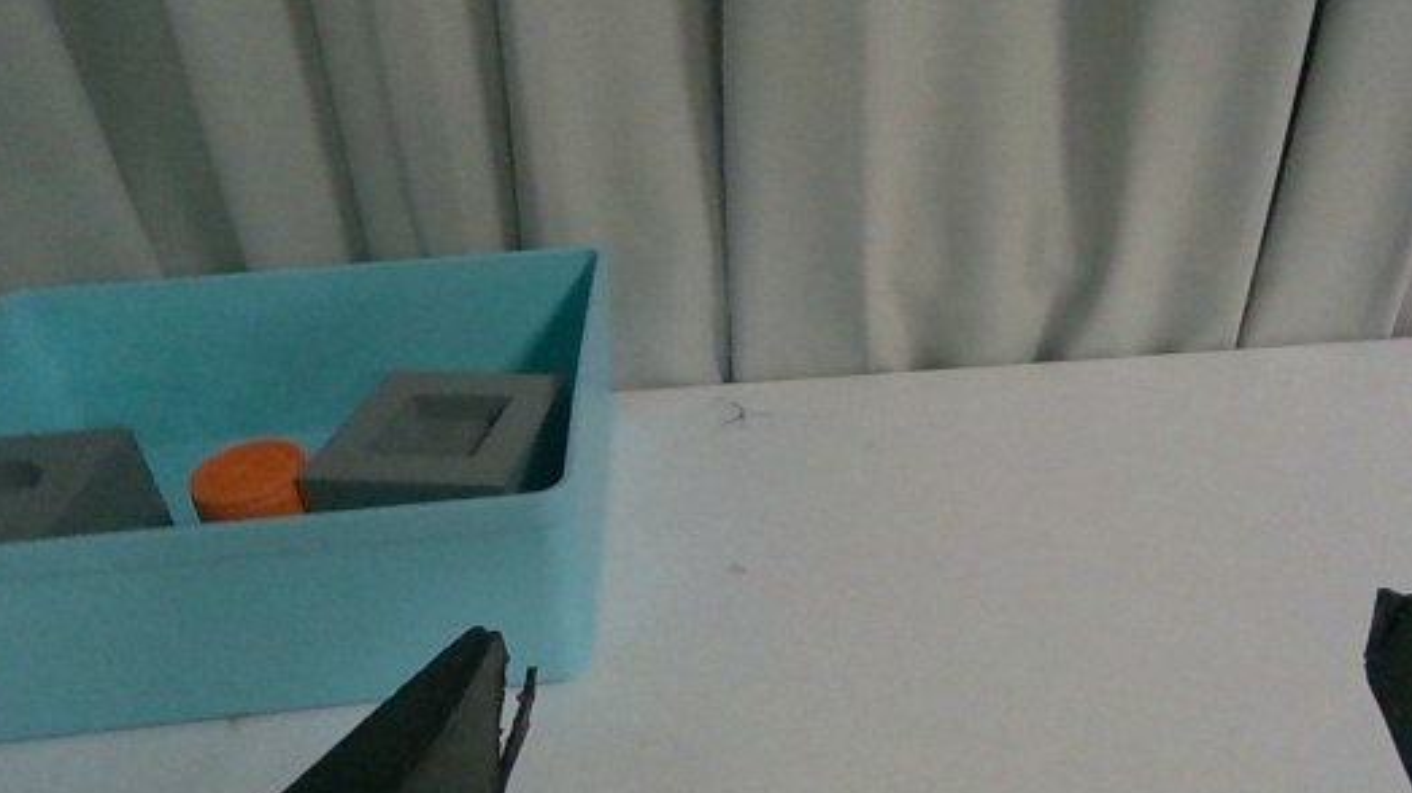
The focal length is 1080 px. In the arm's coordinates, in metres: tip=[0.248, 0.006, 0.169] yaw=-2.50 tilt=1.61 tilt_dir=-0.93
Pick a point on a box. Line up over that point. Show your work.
Box: at (90, 610)
Going straight down, the gripper lands: below the picture
Gap right in the picture ≈ -0.282 m
Gap up in the picture ≈ 0.233 m
Picture right, in the arm's axes = (cos(yaw), sin(yaw)) = (cos(-2.50), sin(-2.50)) = (-0.801, -0.598)
Picture up, in the arm's axes = (-sin(yaw), cos(yaw)) = (0.598, -0.801)
Move = gap right · picture right + gap up · picture up = -0.282 · (-0.801, -0.598) + 0.233 · (0.598, -0.801) = (0.365, -0.018) m
Target = tip + move = (0.248, 0.006) + (0.365, -0.018) = (0.613, -0.012) m
Length of the move = √(0.365² + (-0.018)²) = 0.365 m
Lined up before the move (within 0.02 m)? 0.365 ≥ 0.02, so no
